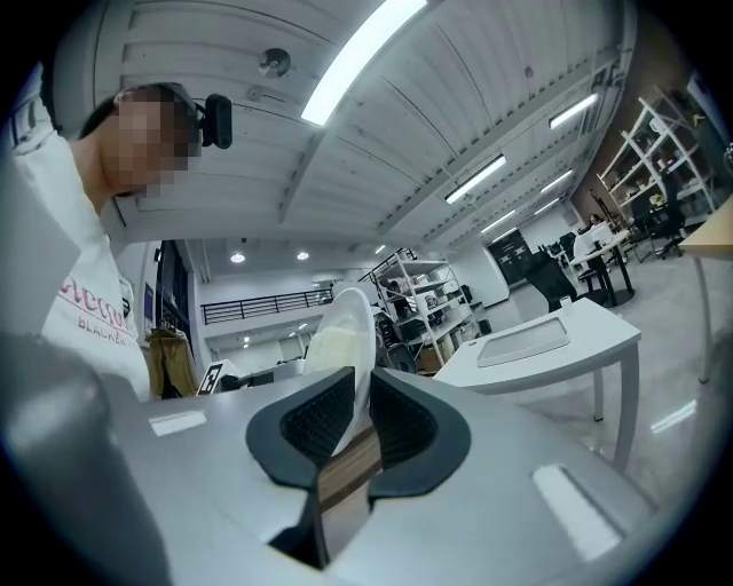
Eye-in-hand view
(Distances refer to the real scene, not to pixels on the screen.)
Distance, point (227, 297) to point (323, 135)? 603.6 cm
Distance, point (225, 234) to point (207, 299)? 504.1 cm
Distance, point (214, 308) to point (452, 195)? 682.0 cm
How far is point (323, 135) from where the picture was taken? 96.0 cm
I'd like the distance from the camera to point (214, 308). 450.8 cm
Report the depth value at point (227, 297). 487.8 cm
